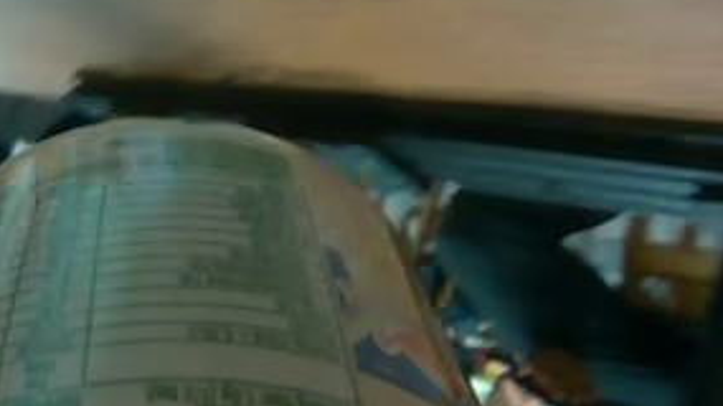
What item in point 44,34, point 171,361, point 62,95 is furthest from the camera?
point 62,95

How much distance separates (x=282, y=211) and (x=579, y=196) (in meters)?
0.291

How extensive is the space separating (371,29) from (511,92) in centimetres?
6.1

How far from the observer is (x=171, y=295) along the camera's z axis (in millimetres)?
71

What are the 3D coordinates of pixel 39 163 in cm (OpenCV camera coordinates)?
(-3.6, -0.5, 8.8)

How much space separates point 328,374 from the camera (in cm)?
7.0

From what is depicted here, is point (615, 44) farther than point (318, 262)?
Yes

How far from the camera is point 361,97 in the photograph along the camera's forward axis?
1.297 ft

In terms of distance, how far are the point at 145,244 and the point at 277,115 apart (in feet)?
1.161

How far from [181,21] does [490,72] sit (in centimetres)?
14.4

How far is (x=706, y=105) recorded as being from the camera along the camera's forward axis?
0.989 ft

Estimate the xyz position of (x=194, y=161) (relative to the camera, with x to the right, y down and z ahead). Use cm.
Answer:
(-1.8, -0.5, 8.8)

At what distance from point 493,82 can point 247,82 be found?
0.147 meters

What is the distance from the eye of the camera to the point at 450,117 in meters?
0.366

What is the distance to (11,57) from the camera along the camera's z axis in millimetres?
546

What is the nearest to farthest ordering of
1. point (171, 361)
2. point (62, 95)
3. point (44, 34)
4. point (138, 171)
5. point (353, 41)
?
1. point (171, 361)
2. point (138, 171)
3. point (353, 41)
4. point (44, 34)
5. point (62, 95)

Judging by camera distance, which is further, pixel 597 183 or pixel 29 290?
pixel 597 183

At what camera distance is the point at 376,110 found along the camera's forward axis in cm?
38.9

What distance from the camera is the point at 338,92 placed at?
40.1 cm

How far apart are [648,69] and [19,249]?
250mm

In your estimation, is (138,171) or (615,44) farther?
(615,44)

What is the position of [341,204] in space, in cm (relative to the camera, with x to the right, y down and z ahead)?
(-0.3, 0.0, 9.5)

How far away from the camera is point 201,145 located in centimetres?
9.1
